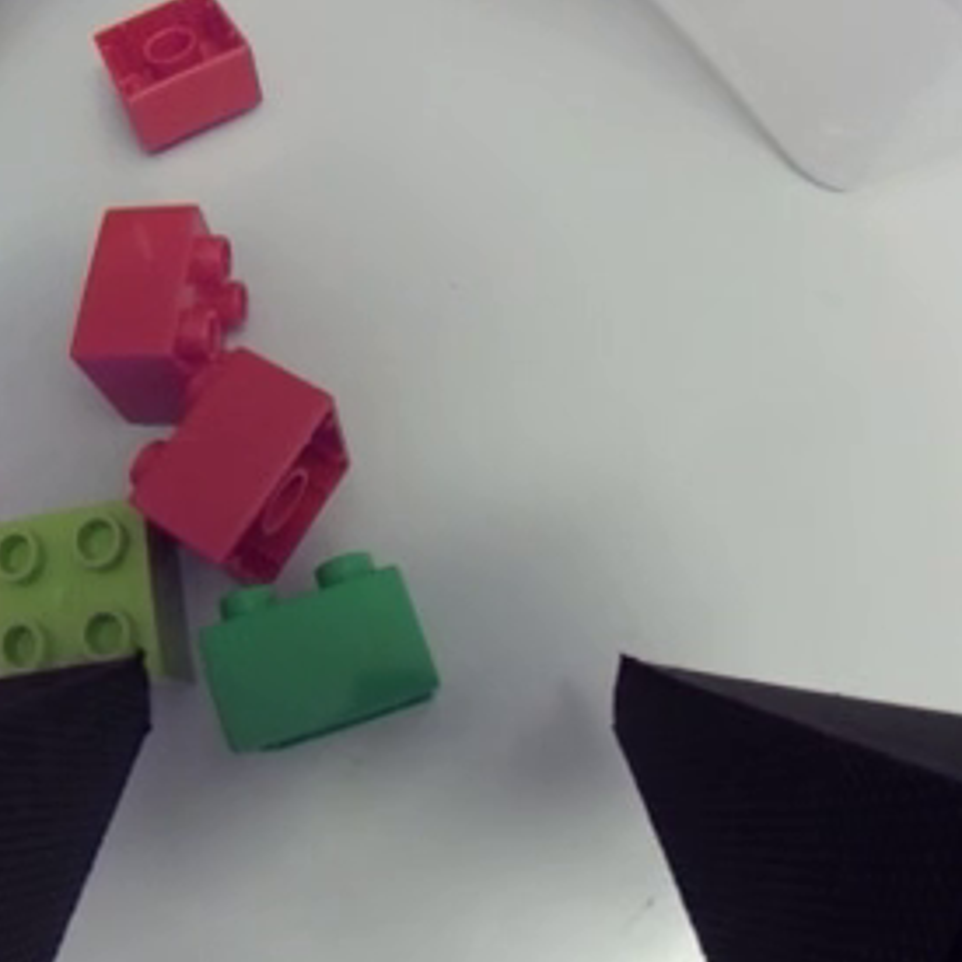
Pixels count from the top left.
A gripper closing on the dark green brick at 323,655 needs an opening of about 2.1 cm.
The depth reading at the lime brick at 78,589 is 12.8 cm.
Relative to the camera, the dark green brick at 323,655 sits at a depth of 11.4 cm.
